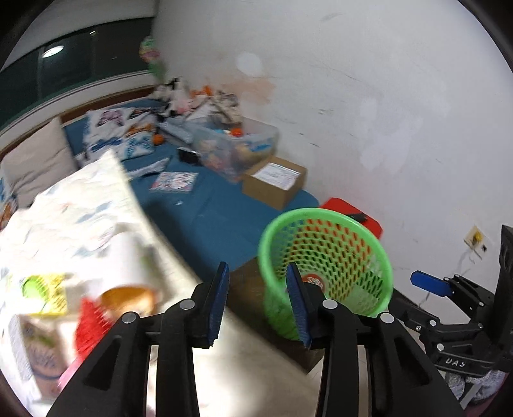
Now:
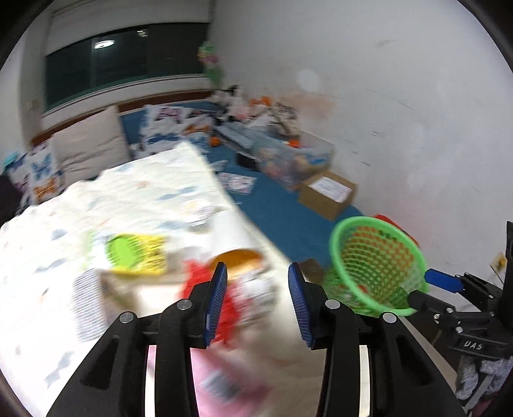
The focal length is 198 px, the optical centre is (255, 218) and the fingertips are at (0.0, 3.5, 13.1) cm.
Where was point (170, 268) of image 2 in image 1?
[70, 308]
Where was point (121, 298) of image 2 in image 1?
[47, 337]
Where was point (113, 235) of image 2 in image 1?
[25, 278]
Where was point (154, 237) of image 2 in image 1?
[54, 276]
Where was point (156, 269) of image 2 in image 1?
[60, 309]
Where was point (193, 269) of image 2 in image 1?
[81, 311]
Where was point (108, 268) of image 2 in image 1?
[26, 312]
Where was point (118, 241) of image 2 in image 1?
[28, 284]
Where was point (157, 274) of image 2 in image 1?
[63, 314]
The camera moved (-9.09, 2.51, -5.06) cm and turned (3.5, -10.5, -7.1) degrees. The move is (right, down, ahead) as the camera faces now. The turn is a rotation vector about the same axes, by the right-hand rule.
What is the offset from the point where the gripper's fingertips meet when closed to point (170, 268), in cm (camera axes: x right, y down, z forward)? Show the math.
Same point in image 1: (70, 308)
Lens distortion: too large to triangulate
Depth by eye ≈ 20.9 cm
Right of the camera ≈ -10.0 cm
Down from the camera ≈ 5.9 cm
From the fingertips = (right, down, depth) − fingertips = (-10.0, 5.9, 20.9) − (0.0, 3.5, 13.1) = (-10.0, 2.4, 7.8) cm
Would closing now pinch that exact spot? no
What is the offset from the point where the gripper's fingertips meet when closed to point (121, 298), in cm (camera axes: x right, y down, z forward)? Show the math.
Same point in image 1: (47, 337)
Lens distortion: too large to triangulate
Depth by eye ≈ 18.8 cm
Right of the camera ≈ -16.7 cm
Down from the camera ≈ 9.9 cm
From the fingertips = (right, down, depth) − fingertips = (-16.7, 9.9, 18.8) − (0.0, 3.5, 13.1) = (-16.7, 6.4, 5.7) cm
Would closing now pinch that exact spot? no
